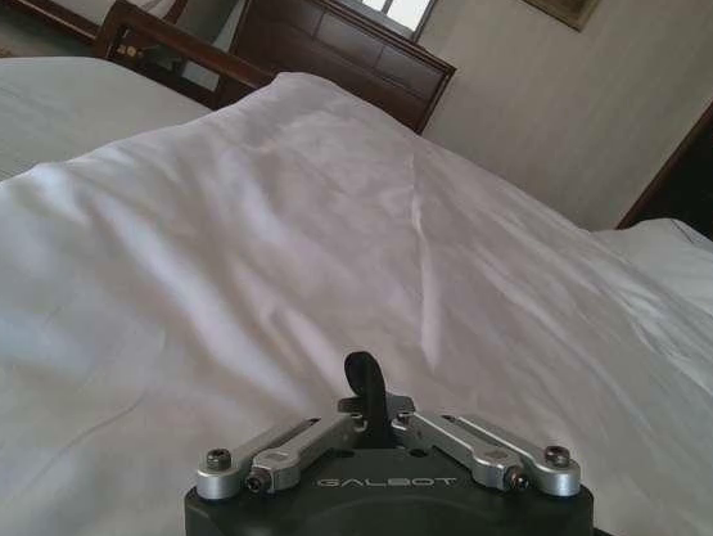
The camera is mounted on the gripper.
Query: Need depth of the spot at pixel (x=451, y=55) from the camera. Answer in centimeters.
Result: About 316.7 centimeters
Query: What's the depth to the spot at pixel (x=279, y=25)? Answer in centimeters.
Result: About 272.7 centimeters
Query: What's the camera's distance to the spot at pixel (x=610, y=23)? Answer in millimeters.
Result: About 3071 millimeters
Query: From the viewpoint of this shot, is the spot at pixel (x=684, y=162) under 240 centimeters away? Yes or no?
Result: No
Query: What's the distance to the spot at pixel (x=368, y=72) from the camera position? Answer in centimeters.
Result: About 279.9 centimeters
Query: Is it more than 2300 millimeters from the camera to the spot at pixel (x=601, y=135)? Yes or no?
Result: Yes
